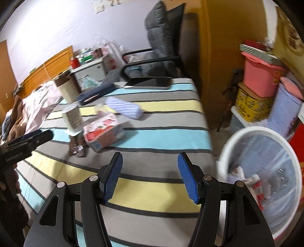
What is the Euclidean distance between the cup at 72,118 and the point at 200,35? Answer in a sentence.
The segment joining the cup at 72,118 and the point at 200,35 has a length of 0.632 meters.

Assess if the point at 209,44 is at a larger distance from the camera than the cup at 72,118.
yes

depth of the point at 72,44 relative to the point at 172,94, how much more
Answer in a sentence.
The camera's distance to the point at 72,44 is greater than its distance to the point at 172,94 by 0.552 meters.

In this picture, how far from the camera is the point at 133,186? Answer in a sentence.
Looking through the camera, the point at 133,186 is about 0.150 meters away.

From this vantage point, how far off is the point at 101,98? Answer in a sentence.
Along the camera's viewing axis, the point at 101,98 is 0.370 meters out.

Which is the closer of the two, the point at 222,169 or the point at 200,35? Answer in a sentence.
Of the point at 200,35 and the point at 222,169, the one nearer the lens is the point at 222,169.

Not the pixel distance, the real one: how far is the point at 222,169 from the point at 72,44? Answer in a sentence.
The distance of the point at 222,169 from the point at 72,44 is about 1.571 meters.

Report the point-to-point distance between the point at 172,94 and the point at 101,98. Answer in a sentence.
The actual distance between the point at 172,94 and the point at 101,98 is close to 0.235 meters.

